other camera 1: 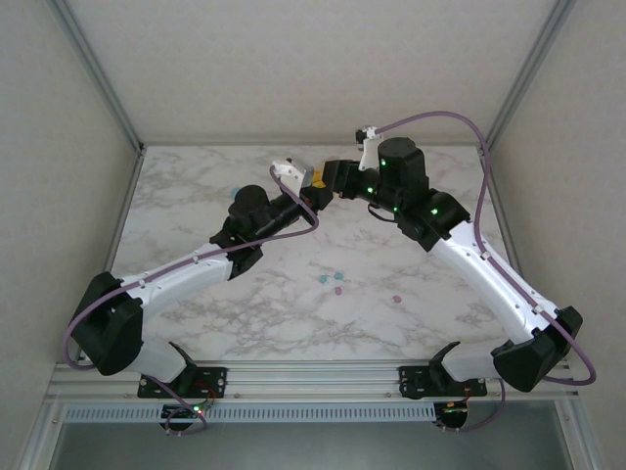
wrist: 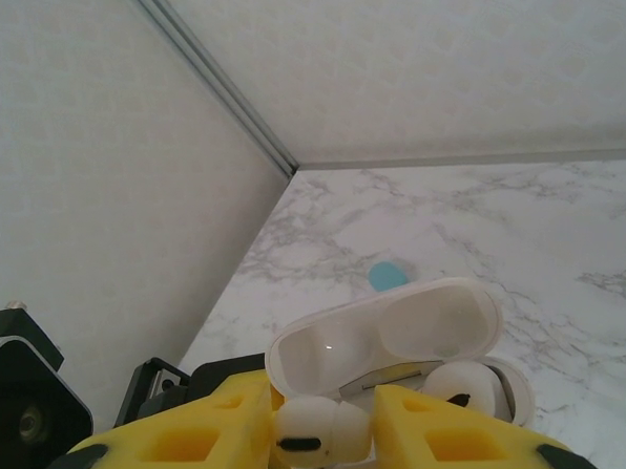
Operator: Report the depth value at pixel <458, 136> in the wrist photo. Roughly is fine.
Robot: 25in
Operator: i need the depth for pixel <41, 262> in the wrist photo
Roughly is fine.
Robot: 24in
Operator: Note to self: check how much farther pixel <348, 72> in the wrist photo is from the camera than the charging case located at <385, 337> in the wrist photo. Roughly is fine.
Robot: 20in
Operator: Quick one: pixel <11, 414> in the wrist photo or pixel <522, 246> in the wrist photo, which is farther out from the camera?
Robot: pixel <522, 246> in the wrist photo
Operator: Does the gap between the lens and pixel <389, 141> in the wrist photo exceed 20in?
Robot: yep
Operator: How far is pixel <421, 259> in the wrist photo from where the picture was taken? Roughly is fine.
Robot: 22in
